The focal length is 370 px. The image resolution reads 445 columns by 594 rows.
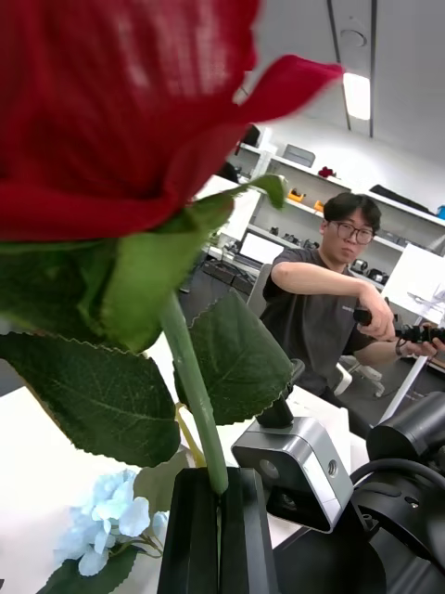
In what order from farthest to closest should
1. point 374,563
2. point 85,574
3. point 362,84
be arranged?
1. point 362,84
2. point 85,574
3. point 374,563

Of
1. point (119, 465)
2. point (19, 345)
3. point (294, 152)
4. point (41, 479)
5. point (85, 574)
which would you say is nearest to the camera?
point (19, 345)

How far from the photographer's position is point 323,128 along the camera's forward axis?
504.3 cm

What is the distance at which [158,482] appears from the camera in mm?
428

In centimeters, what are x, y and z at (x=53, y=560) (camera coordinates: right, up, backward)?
(-19.3, -30.3, -41.4)

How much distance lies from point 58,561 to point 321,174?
15.613 ft

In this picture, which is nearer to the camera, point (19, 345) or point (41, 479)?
point (19, 345)

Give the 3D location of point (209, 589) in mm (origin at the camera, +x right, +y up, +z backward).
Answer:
(-2, -60, -73)

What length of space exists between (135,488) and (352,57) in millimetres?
4274

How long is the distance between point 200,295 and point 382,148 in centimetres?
318.3

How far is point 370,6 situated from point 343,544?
12.410ft

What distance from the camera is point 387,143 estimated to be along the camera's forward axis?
4911 millimetres

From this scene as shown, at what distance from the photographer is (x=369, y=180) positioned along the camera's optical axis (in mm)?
4872

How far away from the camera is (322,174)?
14.929 feet

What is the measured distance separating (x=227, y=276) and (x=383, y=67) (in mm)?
2742

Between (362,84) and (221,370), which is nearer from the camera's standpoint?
(221,370)

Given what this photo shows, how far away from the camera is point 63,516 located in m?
0.465

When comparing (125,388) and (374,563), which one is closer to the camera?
(125,388)

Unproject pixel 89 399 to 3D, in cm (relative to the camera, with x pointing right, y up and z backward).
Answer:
(-3.4, -2.7, -9.5)

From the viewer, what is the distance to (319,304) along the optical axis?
4.062 feet

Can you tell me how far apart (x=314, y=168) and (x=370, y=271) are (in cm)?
159.1

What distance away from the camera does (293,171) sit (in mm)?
4688

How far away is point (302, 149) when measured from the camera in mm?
4832
